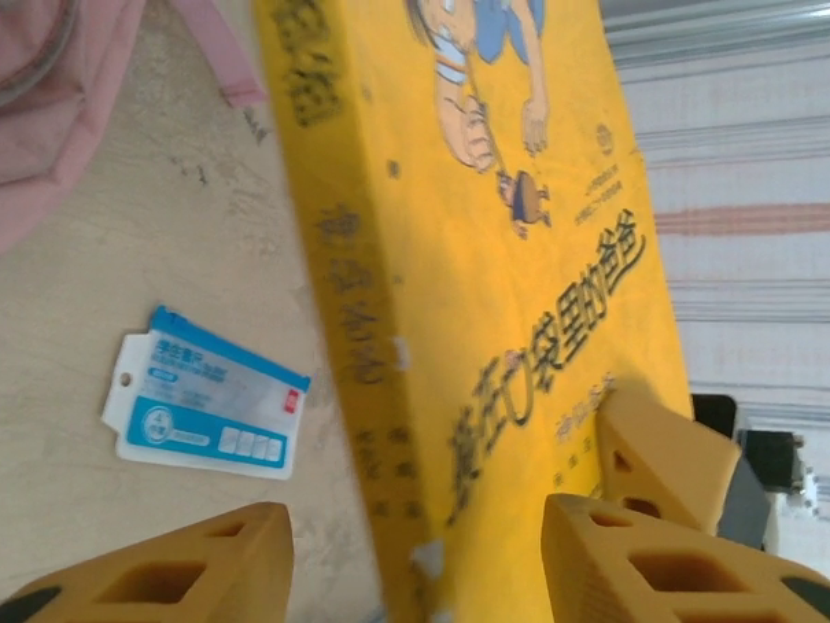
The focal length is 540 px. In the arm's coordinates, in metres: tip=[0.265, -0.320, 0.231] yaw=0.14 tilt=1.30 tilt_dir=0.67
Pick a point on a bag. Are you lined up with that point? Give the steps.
Bag: pixel (51, 58)
Going straight down, the gripper lands at: (411, 521)
Offset right in the image ≈ 0.053 m (measured in the arm's xy plane; from this camera angle, the point appears left of the landing spot)
Offset up in the image ≈ 0.140 m
Image right, in the arm's axes = (cos(yaw), sin(yaw)) = (cos(0.14), sin(0.14)) = (0.990, 0.140)
Image up, in the arm's axes = (-sin(yaw), cos(yaw)) = (-0.140, 0.990)
Move = offset right * image right + offset up * image up = 0.053 * (0.990, 0.140) + 0.140 * (-0.140, 0.990) = (0.033, 0.146) m
Goal = tip + move = (0.265, -0.320) + (0.033, 0.146) = (0.298, -0.174) m
Distance to move = sqrt(0.033^2 + 0.146^2) = 0.150 m
Lined up (within 0.02 m)? 0.150 >= 0.02, so no
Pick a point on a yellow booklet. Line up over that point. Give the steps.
Yellow booklet: pixel (465, 168)
Going straight down, the gripper lands at: (411, 521)
Offset right in the image ≈ 0.001 m
Offset up in the image ≈ 0.063 m
Image right, in the arm's axes = (cos(yaw), sin(yaw)) = (cos(0.14), sin(0.14)) = (0.990, 0.140)
Image up, in the arm's axes = (-sin(yaw), cos(yaw)) = (-0.140, 0.990)
Move = offset right * image right + offset up * image up = 0.001 * (0.990, 0.140) + 0.063 * (-0.140, 0.990) = (-0.008, 0.063) m
Goal = tip + move = (0.265, -0.320) + (-0.008, 0.063) = (0.257, -0.257) m
Distance to move = sqrt((-0.008)^2 + 0.063^2) = 0.064 m
Lined up before moving (within 0.02 m)? 0.064 >= 0.02, so no
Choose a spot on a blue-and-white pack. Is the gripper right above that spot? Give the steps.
Blue-and-white pack: pixel (195, 401)
Going straight down, the gripper lands at: (411, 521)
Offset right in the image ≈ 0.188 m (measured in the arm's xy plane; from this camera angle, the point appears left of the landing spot)
Offset up in the image ≈ -0.002 m
Image right, in the arm's axes = (cos(yaw), sin(yaw)) = (cos(0.14), sin(0.14)) = (0.990, 0.140)
Image up, in the arm's axes = (-sin(yaw), cos(yaw)) = (-0.140, 0.990)
Move = offset right * image right + offset up * image up = 0.188 * (0.990, 0.140) + (-0.002) * (-0.140, 0.990) = (0.186, 0.024) m
Goal = tip + move = (0.265, -0.320) + (0.186, 0.024) = (0.451, -0.296) m
Distance to move = sqrt(0.186^2 + 0.024^2) = 0.188 m
Lined up (within 0.02 m)? 0.188 >= 0.02, so no
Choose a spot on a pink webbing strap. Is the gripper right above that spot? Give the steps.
Pink webbing strap: pixel (222, 48)
Going straight down, the gripper lands at: (411, 521)
Offset right in the image ≈ 0.193 m (measured in the arm's xy plane; from this camera angle, the point appears left of the landing spot)
Offset up in the image ≈ 0.227 m
Image right, in the arm's axes = (cos(yaw), sin(yaw)) = (cos(0.14), sin(0.14)) = (0.990, 0.140)
Image up, in the arm's axes = (-sin(yaw), cos(yaw)) = (-0.140, 0.990)
Move = offset right * image right + offset up * image up = 0.193 * (0.990, 0.140) + 0.227 * (-0.140, 0.990) = (0.159, 0.252) m
Goal = tip + move = (0.265, -0.320) + (0.159, 0.252) = (0.424, -0.068) m
Distance to move = sqrt(0.159^2 + 0.252^2) = 0.298 m
Lined up (within 0.02 m)? 0.298 >= 0.02, so no
